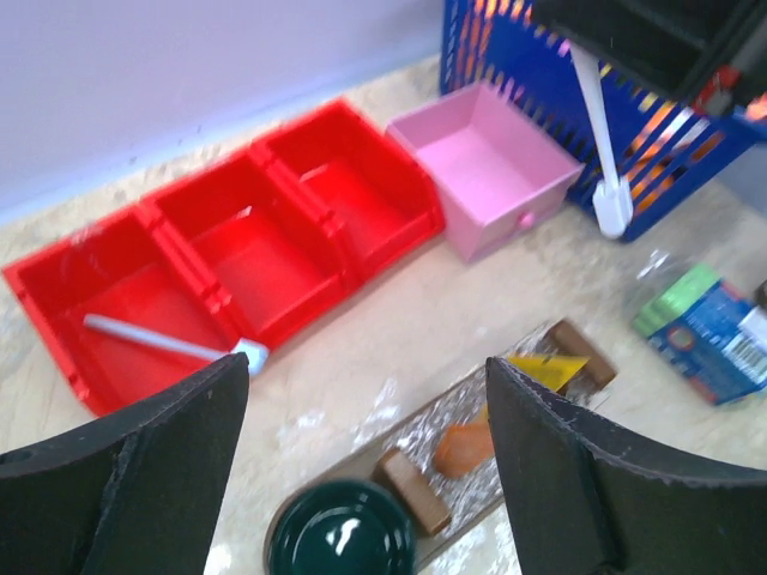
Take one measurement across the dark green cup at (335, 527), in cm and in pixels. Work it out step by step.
Physical span ≈ 8.6 cm
Edges: (270, 527), (412, 527)
Span in pixels = 412 − 270 = 142 px
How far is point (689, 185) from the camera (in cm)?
44.5
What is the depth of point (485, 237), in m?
0.49
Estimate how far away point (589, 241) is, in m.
0.55
